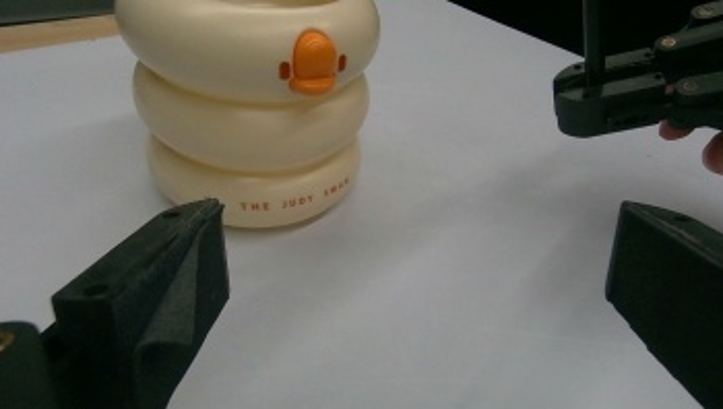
From the lens, the holder near <248, 87> is about 16 cm away.
The holder near <248, 87> and the point at <653, 139> are 32 cm apart.
The point at <581, 399> lies at roughly 17 cm from the camera.
In camera coordinates, the point at <453, 19> has a depth of 49 cm.
Depth comparison of the point at <362, 292> and the point at <629, 186>: the farther is the point at <629, 186>.
In camera coordinates, the point at <653, 139> has a depth of 34 cm.
